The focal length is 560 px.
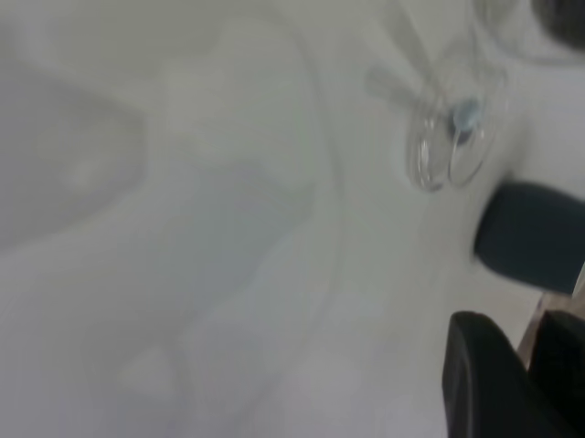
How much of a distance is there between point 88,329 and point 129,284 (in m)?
0.019

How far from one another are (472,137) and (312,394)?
21.1 cm

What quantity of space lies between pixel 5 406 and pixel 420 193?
0.876 feet

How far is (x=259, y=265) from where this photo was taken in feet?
0.815

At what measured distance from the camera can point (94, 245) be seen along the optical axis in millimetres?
174

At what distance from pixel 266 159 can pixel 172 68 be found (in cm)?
6.2

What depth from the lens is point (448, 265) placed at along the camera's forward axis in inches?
18.53

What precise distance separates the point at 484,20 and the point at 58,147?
279mm

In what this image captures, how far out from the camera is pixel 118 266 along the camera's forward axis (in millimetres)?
184

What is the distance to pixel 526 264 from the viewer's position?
47.4 cm

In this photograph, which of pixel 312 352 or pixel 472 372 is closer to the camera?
pixel 472 372

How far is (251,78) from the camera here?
202 millimetres

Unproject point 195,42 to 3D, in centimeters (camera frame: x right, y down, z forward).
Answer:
(-3.2, -5.8, 17.7)

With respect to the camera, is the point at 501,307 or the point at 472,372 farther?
the point at 501,307

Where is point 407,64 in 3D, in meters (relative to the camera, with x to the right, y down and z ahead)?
(0.056, -0.083, 0.288)

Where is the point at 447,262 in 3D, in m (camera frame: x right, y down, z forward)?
(0.123, 0.031, 0.465)

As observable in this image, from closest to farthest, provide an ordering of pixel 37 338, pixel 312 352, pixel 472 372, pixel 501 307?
pixel 472 372
pixel 37 338
pixel 312 352
pixel 501 307

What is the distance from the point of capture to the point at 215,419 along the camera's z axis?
0.266m

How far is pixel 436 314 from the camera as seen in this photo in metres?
0.498

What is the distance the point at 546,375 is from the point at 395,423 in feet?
1.402

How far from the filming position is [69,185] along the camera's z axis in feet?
0.522

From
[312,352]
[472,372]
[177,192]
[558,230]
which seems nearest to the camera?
[472,372]
